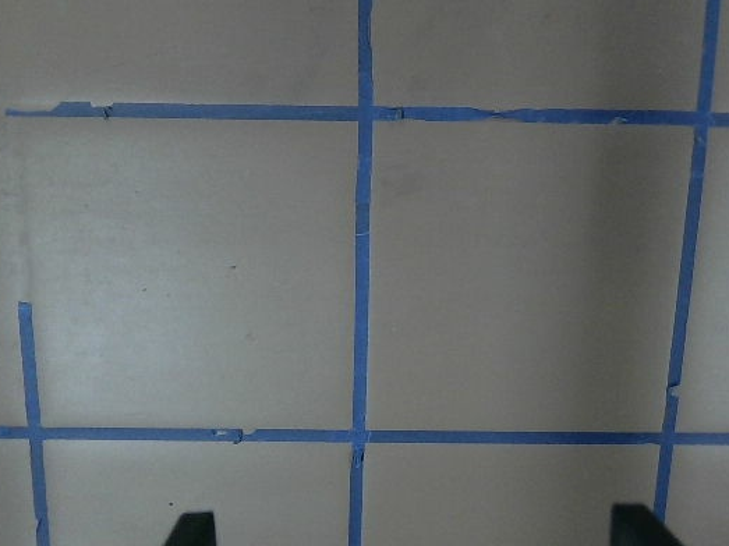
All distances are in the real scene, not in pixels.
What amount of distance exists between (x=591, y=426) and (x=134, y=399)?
0.35 metres

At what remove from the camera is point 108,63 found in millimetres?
444

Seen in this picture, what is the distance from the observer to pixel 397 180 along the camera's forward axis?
0.46m

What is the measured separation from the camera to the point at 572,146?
459 millimetres

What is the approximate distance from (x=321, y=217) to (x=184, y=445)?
0.20 metres

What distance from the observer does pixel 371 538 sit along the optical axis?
51.0 centimetres

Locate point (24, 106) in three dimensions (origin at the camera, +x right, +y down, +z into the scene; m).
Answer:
(-0.235, -0.115, 0.449)

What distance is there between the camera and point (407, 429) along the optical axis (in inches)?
19.48

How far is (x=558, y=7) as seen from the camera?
1.448 ft

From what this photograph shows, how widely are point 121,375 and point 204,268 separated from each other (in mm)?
105

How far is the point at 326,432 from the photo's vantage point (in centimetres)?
49.4

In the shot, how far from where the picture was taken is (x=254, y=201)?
0.46m

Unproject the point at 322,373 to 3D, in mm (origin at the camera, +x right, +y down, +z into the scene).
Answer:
(-32, 76, 486)

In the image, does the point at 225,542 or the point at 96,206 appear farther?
the point at 225,542

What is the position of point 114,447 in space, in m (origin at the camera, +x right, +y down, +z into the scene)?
(-0.192, 0.134, 0.492)

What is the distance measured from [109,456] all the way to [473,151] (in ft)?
1.17

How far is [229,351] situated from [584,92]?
0.31m

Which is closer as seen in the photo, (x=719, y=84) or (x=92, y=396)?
(x=719, y=84)

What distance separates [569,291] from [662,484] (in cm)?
17.7

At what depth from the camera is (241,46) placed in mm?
443
